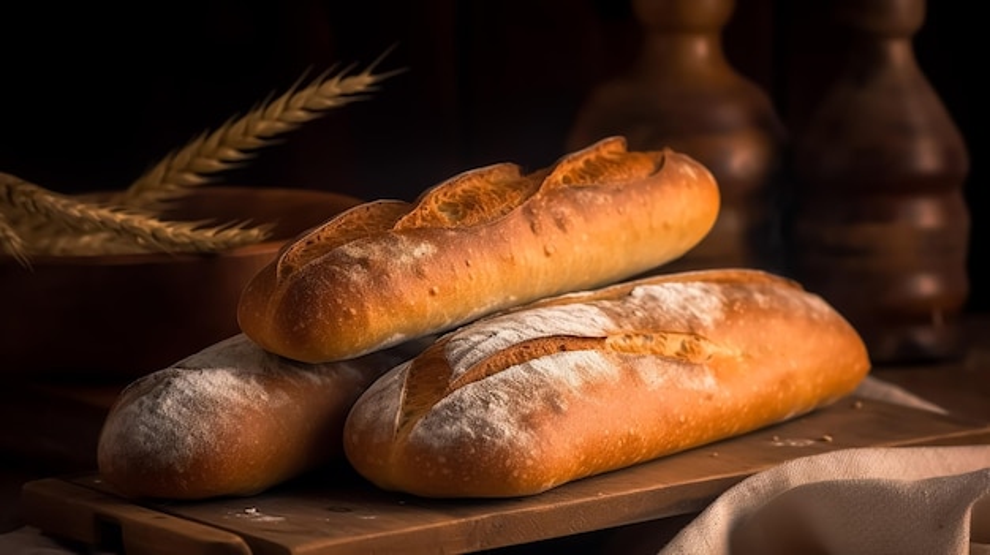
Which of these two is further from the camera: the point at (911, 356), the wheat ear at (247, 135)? point at (911, 356)
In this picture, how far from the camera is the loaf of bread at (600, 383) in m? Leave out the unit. 1.13
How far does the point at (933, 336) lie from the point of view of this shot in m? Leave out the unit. 1.49
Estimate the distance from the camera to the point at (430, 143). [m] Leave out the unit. 1.61
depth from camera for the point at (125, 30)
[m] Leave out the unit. 1.51
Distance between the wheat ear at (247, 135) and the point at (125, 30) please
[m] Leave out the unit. 0.25
